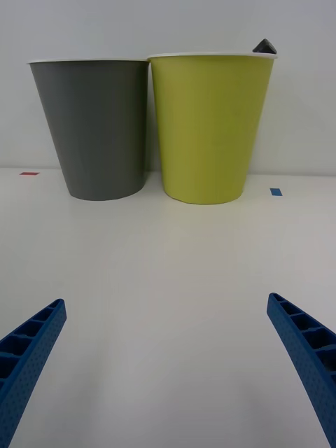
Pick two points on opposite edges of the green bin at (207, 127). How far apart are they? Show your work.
Physical size ≈ 23.0 cm
Opposite edges: (212, 53), (214, 203)
Apparent size = sqrt((214 - 212)^2 + (203 - 53)^2) = 150 px
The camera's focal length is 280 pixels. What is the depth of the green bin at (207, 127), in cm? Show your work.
Depth = focal length * physical size / apparent size = 280 * 23.0 / 150 = 42.9 cm
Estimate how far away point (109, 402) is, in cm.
19.8
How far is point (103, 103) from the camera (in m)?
0.423
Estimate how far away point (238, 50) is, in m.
0.512
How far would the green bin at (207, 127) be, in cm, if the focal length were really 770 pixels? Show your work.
Depth = focal length * physical size / apparent size = 770 * 23.0 / 150 = 118.1 cm
